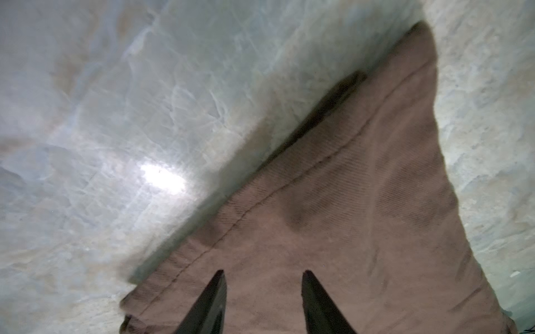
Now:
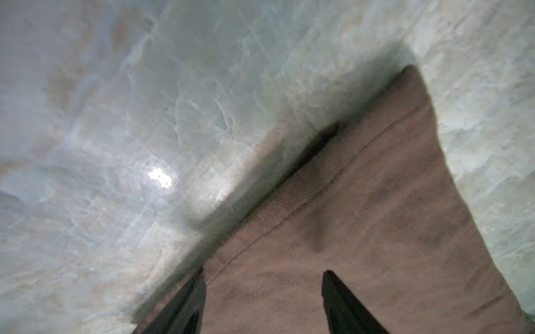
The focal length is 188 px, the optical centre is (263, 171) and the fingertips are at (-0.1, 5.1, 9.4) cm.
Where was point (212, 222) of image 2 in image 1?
[204, 207]
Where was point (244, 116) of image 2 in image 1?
[236, 107]
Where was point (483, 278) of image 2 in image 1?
[467, 270]
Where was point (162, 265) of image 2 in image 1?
[155, 249]
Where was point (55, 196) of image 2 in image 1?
[55, 175]
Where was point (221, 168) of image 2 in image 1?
[214, 155]
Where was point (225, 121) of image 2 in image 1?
[218, 110]
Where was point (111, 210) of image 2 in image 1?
[108, 191]
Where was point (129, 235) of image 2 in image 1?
[124, 217]
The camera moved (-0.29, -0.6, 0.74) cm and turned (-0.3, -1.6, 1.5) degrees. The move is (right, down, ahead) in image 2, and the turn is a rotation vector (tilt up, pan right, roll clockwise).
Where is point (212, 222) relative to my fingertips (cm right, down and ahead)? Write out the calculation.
Same point in image 1: (204, 207)
Lens distortion: small
With the camera's turn undone = (204, 207) rotated by (0.3, 1.6, -1.5) degrees = (211, 207)
Parallax in y = 207 - 222 = -15 px
Pixels from centre = 207 - 171 = 36 px
Depth = (focal length * move down - pixels from centre * move ahead) / parallax = (188 * (-0.6) - 36 * 0.74) / (-15) = (-112.8 - 26.64) / (-15) = -139.44 / (-15) = 9.3 cm
Right of the camera = (x - centre x) * depth / focal length = (212 - 263) * 9.3 / 188 = -2.5 cm
Down from the camera = (y - centre y) * depth / focal length = (222 - 171) * 9.3 / 188 = 2.5 cm
Offset = (right, down, depth) - fingertips = (-2.5, 2.5, 9.3) - (-0.1, 5.1, 9.4) = (-2.4, -2.6, -0.1) cm
Would the fingertips close on that exact spot? no
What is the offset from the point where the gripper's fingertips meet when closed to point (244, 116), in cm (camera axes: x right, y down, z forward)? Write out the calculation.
Same point in image 1: (236, 107)
Lens distortion: small
With the camera's turn undone = (236, 107) rotated by (0.3, 1.6, -1.5) degrees = (240, 107)
Parallax in y = 107 - 116 = -9 px, too small to triangulate
Depth ≈ 7.7 cm
Right of the camera ≈ -0.8 cm
Down from the camera ≈ -2.1 cm
Offset = (right, down, depth) - fingertips = (-0.8, -2.1, 7.7) - (-0.1, 5.1, 9.4) = (-0.7, -7.2, -1.7) cm
Would the fingertips close on that exact spot? no
